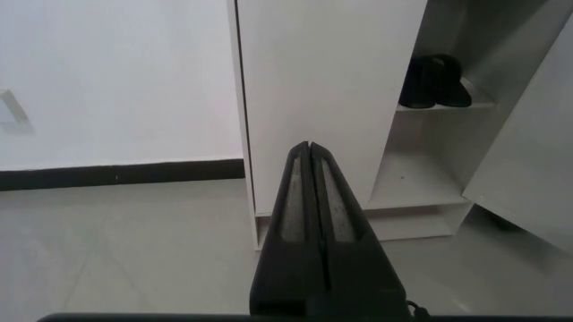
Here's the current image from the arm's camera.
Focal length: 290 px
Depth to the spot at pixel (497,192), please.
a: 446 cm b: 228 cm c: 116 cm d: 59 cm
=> d
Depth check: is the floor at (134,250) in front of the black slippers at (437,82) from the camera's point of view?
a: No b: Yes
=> a
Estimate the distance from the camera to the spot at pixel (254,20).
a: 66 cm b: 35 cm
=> b
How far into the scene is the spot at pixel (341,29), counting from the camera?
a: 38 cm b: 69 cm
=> a
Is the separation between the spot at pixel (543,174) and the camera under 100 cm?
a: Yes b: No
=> a
